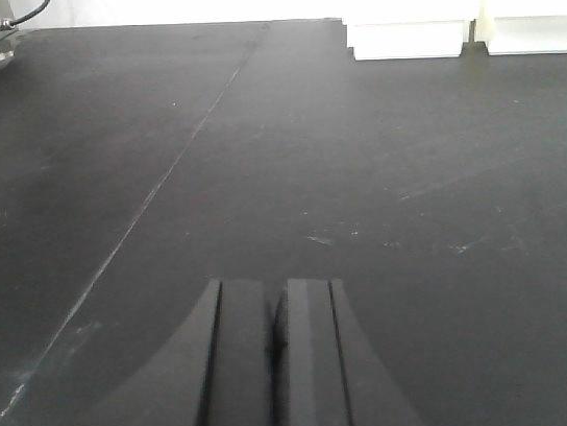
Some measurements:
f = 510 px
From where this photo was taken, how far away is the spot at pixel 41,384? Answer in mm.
about 276 mm
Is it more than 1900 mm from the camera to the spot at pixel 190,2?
no
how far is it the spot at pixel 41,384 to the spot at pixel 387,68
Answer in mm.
about 498 mm
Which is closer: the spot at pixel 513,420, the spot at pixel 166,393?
the spot at pixel 166,393
